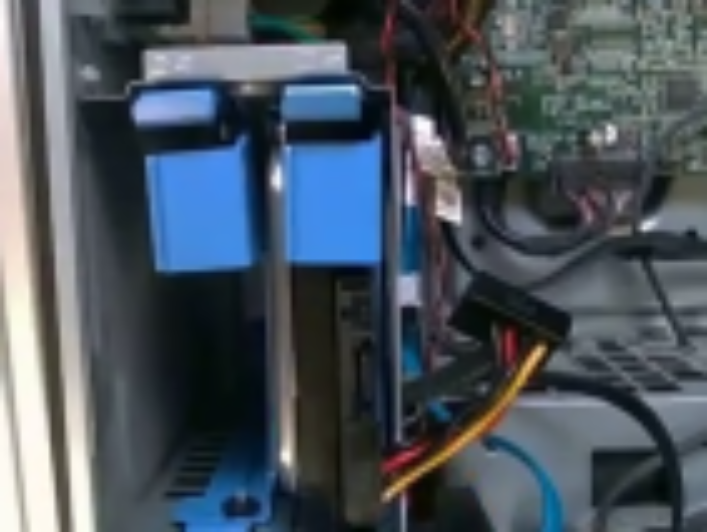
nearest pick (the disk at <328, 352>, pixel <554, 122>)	The disk at <328, 352>
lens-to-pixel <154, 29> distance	0.211 metres
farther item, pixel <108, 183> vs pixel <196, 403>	Pixel <196, 403>
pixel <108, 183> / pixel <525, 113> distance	0.175 metres
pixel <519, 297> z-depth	0.189 metres
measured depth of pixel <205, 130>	0.190 metres
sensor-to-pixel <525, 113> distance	0.322 metres
